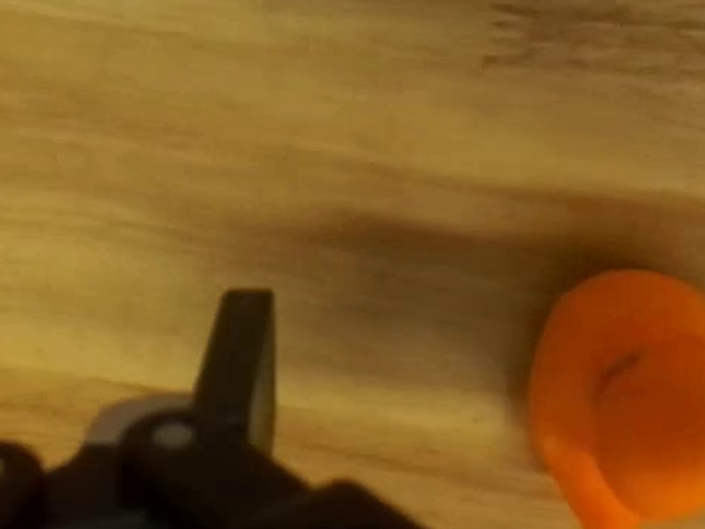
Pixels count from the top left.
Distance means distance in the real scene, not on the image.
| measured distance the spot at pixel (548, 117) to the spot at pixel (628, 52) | 1.9 cm |
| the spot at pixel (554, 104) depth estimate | 20.7 cm |
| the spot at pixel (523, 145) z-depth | 21.1 cm |
